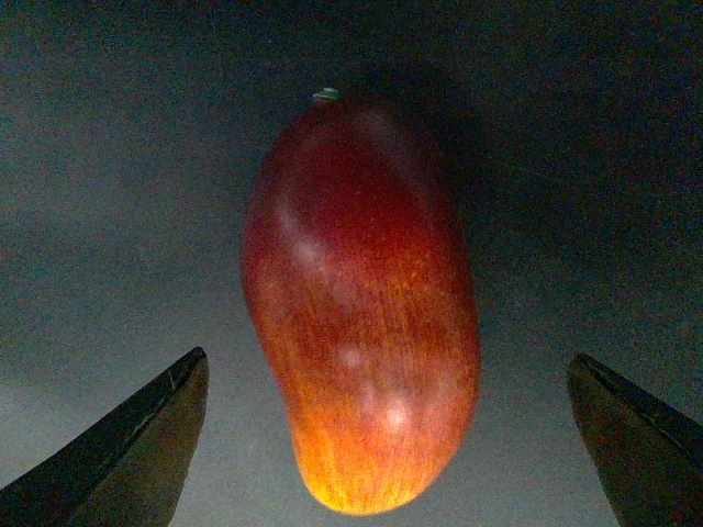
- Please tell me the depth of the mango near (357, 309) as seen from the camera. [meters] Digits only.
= 0.097
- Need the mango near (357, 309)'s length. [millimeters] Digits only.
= 110
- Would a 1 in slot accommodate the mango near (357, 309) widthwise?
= no
